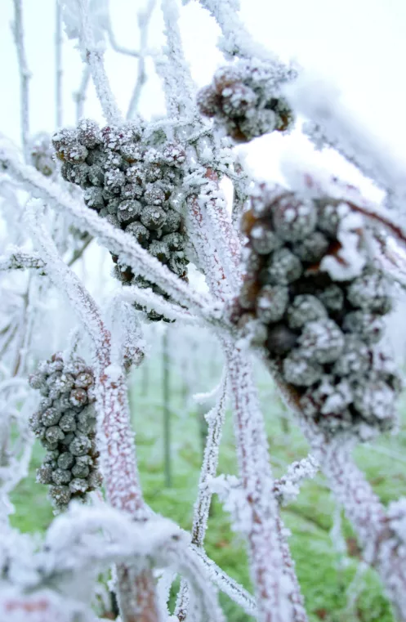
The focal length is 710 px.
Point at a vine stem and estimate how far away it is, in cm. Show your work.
Location: (107, 422)
Opposite edges: (35, 200), (153, 619)
Span in pixels = √((153 - 35)² + (619 - 200)²) = 435 px
Physical span ≈ 23.4 cm
Depth = focal length × physical span / span in pixels = 710 × 23.4 / 435 = 38.2 cm
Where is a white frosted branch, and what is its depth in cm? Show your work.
Location: (203, 485)
Opposite edges: (180, 619), (225, 374)
Span in pixels = √((225 - 180)² + (619 - 374)²) = 249 px
Physical span ≈ 17.6 cm
Depth = focal length × physical span / span in pixels = 710 × 17.6 / 249 = 50.2 cm
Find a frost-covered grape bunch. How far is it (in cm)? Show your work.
Location: (319, 309)
Opposite edges: (277, 186), (365, 436)
Span in pixels = √((365 - 277)² + (436 - 186)²) = 265 px
Physical span ≈ 12.5 cm
Depth = focal length × physical span / span in pixels = 710 × 12.5 / 265 = 33.5 cm
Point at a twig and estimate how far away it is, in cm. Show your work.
Location: (261, 503)
Opposite edges: (232, 346), (281, 620)
Span in pixels = √((281 - 232)² + (620 - 346)²) = 278 px
Physical span ≈ 14.0 cm
Depth = focal length × physical span / span in pixels = 710 × 14.0 / 278 = 35.8 cm
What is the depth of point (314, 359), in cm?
33.0
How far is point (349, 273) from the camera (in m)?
0.327
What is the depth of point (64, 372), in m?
0.529
